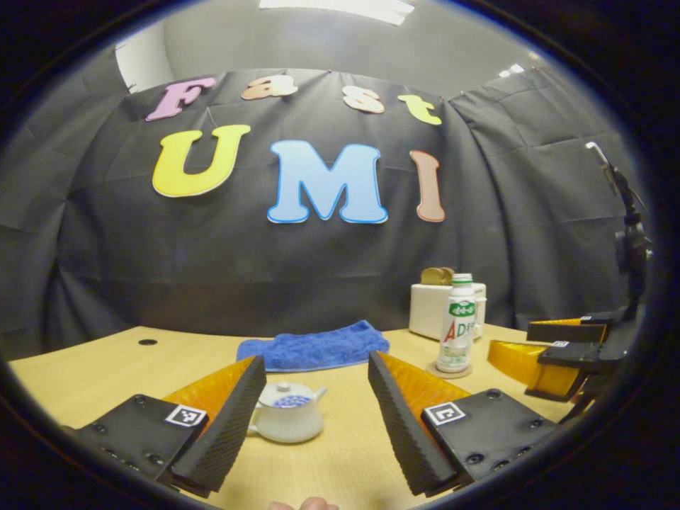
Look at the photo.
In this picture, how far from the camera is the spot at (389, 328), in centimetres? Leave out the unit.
70.3
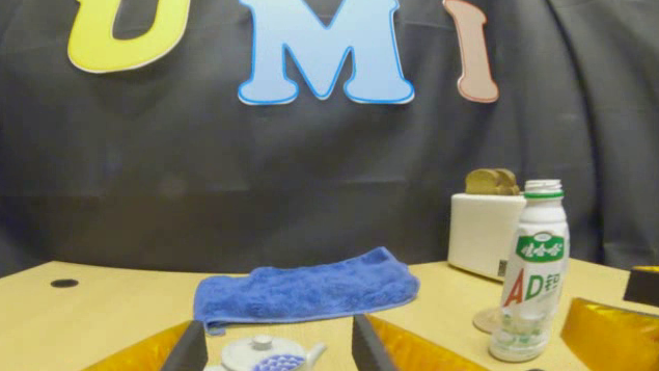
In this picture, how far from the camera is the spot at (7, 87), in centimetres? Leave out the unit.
49.6
